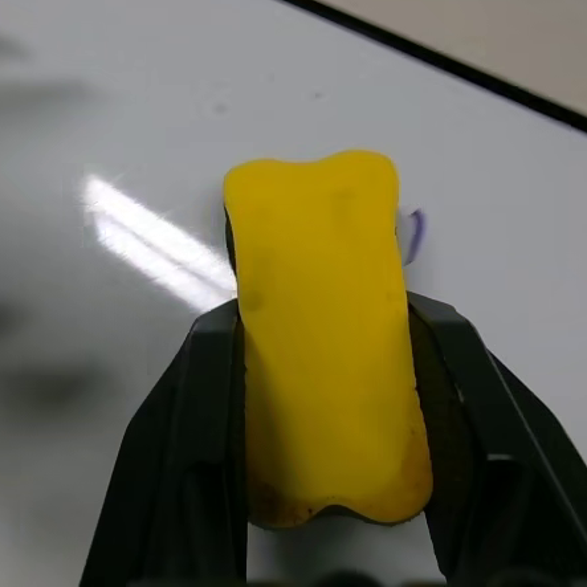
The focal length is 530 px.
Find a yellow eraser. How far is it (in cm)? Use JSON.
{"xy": [334, 424], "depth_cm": 8.2}
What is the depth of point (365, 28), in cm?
14.1
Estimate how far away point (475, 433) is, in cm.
6.5
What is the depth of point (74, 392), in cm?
10.9
